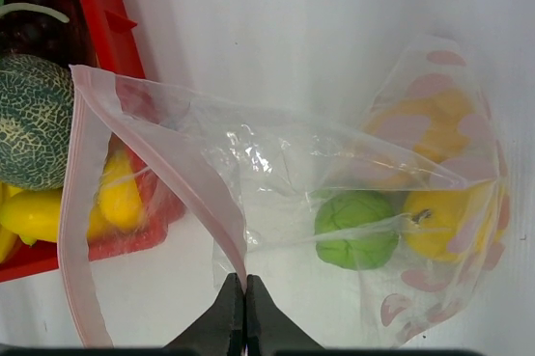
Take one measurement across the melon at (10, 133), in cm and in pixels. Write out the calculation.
Actual span ≈ 10.6 cm
Edges: (5, 182), (20, 54)
Apparent span = √((20 - 5)² + (182 - 54)²) = 129 px
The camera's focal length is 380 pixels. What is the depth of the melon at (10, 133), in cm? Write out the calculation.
Distance = focal length × actual span / apparent span = 380 × 10.6 / 129 = 31.2 cm
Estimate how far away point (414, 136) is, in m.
0.301
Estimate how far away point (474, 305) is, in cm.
33.5
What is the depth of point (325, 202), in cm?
34.9
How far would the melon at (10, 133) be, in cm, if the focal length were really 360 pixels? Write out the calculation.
Distance = focal length × actual span / apparent span = 360 × 10.6 / 129 = 29.6 cm
